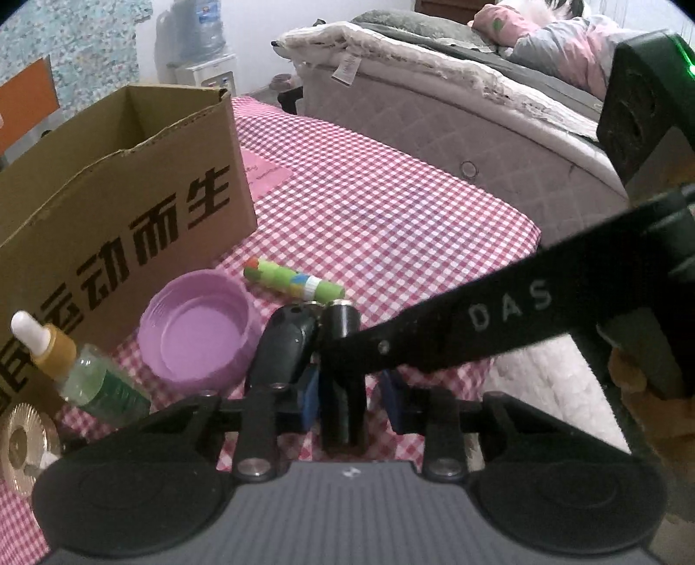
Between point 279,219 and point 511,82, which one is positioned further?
point 511,82

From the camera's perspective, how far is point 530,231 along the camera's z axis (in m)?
0.220

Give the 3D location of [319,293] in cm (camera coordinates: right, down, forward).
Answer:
(-1.7, -0.1, 16.9)

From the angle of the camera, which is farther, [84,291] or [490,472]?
[84,291]

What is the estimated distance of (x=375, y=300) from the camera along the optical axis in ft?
0.606

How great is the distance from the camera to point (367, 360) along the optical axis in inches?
4.37

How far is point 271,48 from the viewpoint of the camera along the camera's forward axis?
1.463 metres

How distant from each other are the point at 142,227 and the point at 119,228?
1.3 cm

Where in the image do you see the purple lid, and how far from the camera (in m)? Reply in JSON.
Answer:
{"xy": [195, 330], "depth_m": 0.163}

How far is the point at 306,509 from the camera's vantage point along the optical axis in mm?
47

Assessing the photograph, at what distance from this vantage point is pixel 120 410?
4.76 inches

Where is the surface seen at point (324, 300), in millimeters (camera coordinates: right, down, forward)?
(-14, 3, 168)

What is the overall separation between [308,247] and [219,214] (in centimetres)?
6.2

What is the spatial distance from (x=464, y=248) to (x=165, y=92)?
234 mm

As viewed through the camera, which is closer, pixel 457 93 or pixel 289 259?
pixel 289 259

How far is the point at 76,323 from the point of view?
0.128 m

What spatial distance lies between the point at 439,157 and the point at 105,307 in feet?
1.775

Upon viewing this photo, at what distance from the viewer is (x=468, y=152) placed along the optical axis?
47.1 centimetres
